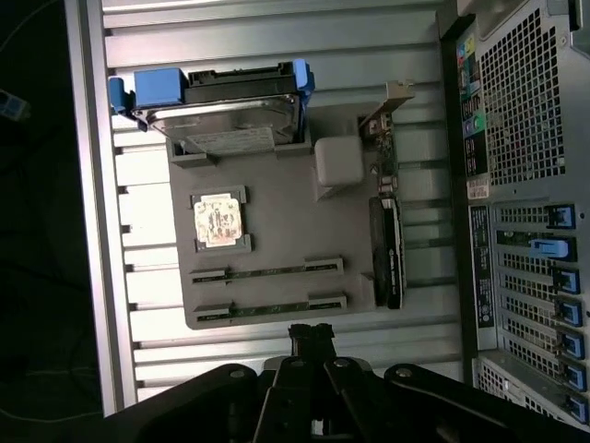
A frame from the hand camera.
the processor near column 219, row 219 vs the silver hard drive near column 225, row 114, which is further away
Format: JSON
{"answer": "processor"}
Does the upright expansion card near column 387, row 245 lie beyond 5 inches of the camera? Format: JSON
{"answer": true}
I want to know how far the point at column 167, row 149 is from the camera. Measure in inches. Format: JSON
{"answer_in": 14.0}
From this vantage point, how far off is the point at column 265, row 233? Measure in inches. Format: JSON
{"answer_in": 14.0}
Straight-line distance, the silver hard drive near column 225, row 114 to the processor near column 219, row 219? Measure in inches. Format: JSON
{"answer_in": 5.5}
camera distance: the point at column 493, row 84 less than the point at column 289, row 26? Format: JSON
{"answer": true}
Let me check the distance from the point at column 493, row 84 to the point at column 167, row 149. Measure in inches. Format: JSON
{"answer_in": 11.7}
